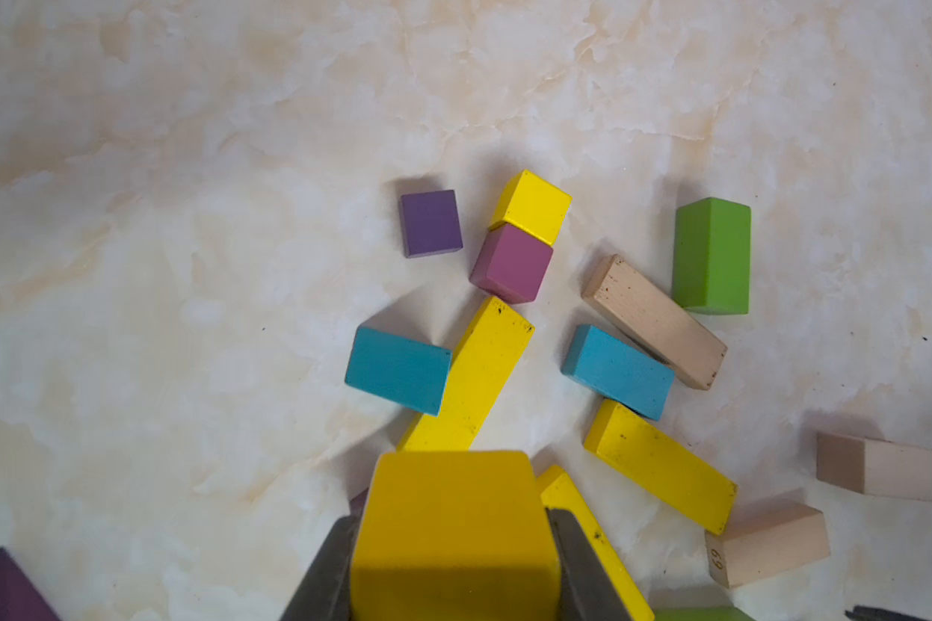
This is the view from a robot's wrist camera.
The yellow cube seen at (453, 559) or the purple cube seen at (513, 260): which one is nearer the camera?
yellow cube
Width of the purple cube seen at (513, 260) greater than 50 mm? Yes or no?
No
